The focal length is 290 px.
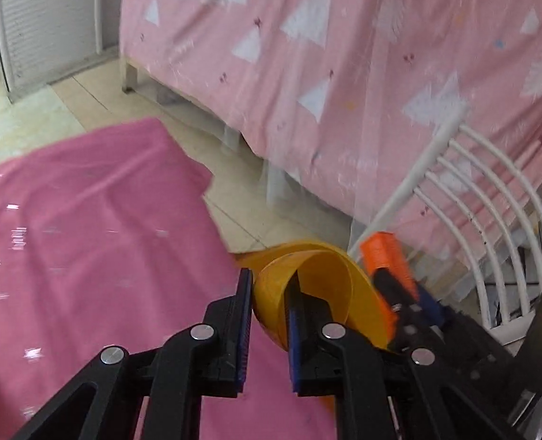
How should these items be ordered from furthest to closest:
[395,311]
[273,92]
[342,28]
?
[273,92], [342,28], [395,311]

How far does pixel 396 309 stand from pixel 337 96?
32.64 inches

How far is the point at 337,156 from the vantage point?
95.3 centimetres

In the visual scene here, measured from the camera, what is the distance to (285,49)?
0.885m

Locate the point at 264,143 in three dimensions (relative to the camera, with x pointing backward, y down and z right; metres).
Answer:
(-1.055, -0.285, -0.023)

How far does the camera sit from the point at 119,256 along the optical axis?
0.196m

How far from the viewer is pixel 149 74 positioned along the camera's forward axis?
4.131ft

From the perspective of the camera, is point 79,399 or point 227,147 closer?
point 79,399

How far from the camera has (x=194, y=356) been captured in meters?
0.072

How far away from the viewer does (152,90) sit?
60.86 inches

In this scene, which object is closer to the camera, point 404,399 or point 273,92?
point 404,399

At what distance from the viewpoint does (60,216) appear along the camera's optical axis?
0.197 meters

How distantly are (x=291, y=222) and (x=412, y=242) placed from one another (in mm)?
521

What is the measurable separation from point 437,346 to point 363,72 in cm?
87.0

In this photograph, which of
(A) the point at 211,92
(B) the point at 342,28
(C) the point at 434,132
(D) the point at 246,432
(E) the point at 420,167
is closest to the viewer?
(D) the point at 246,432

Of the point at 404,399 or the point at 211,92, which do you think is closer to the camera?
the point at 404,399

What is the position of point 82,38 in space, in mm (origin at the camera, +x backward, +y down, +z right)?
(-1418, -1255, -1331)

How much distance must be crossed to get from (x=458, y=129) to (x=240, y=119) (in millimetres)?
857

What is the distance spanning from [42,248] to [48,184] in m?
0.068

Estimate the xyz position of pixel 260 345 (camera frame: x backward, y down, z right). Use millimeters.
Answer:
(-185, 85, -7)

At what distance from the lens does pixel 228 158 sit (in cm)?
136.5

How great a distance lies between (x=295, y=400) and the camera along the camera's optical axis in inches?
6.51

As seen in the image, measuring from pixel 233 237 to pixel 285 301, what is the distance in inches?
41.05
